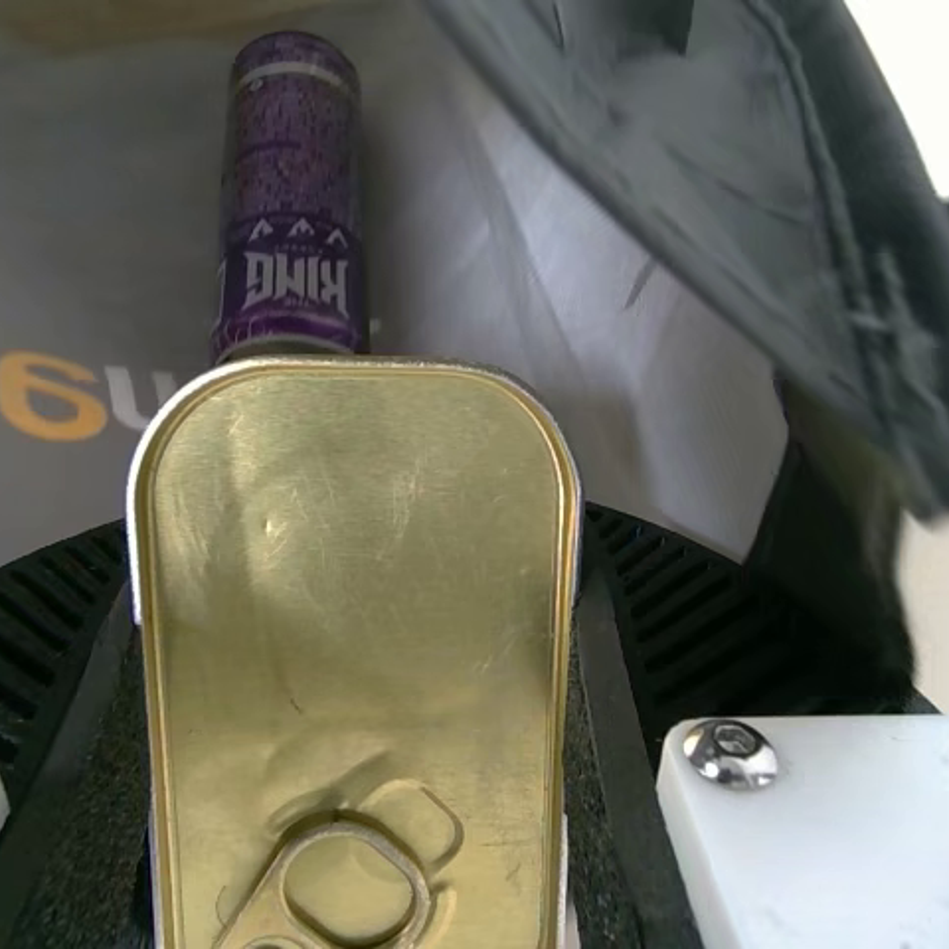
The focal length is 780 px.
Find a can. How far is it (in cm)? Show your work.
Location: (291, 267)
Endpoints: (224, 197), (356, 197)
Apparent size = 356 - 224 = 132 px
Actual size ≈ 5.0 cm
Depth = focal length · actual size / apparent size = 780 · 5.0 / 132 = 29.5 cm
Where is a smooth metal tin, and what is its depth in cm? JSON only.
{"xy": [356, 524], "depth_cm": 9.6}
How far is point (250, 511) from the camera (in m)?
0.095
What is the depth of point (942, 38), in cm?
28.1
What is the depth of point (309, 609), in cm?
9.7
